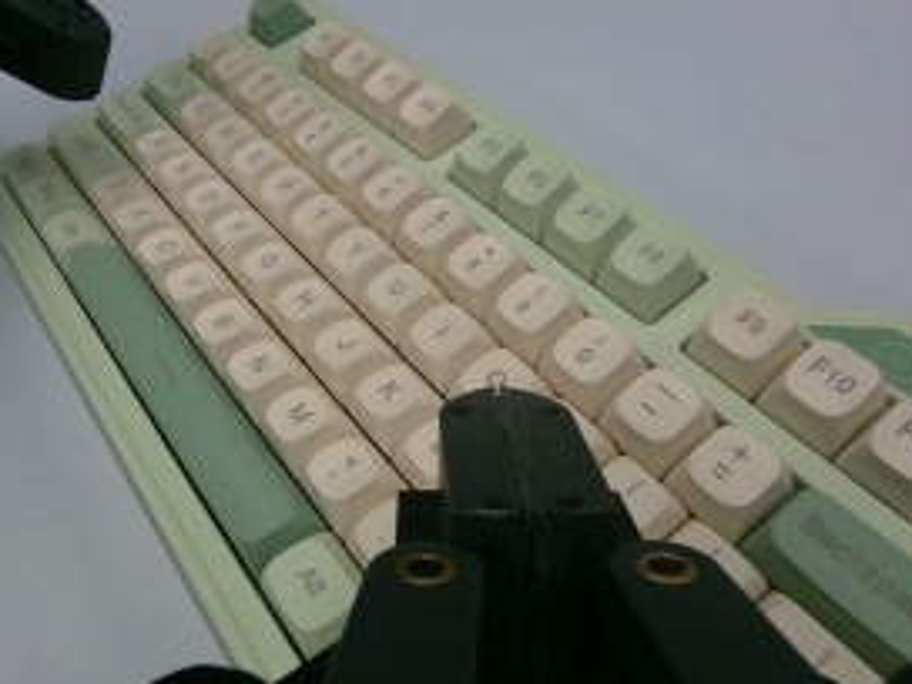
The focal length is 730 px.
Order the keyboard and the green space bar at (x=249, y=494) by distance to the camera: which is closest?
Measured from the camera, the closer of the keyboard and the green space bar at (x=249, y=494) is the green space bar.

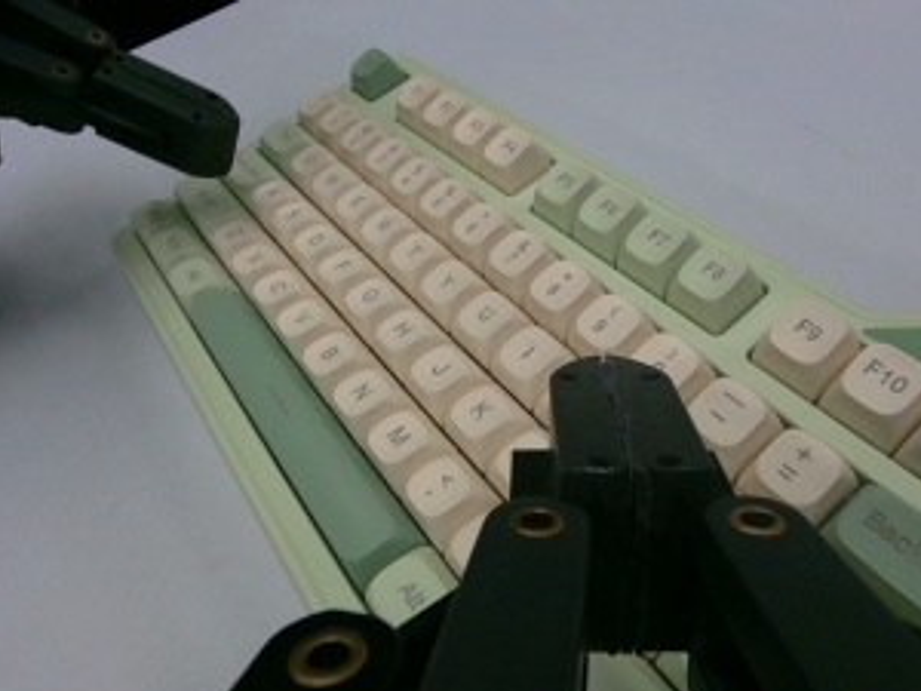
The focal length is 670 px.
Order the green space bar and the keyboard by distance to the camera: which is closest?
Measured from the camera, the closer of the green space bar and the keyboard is the green space bar.

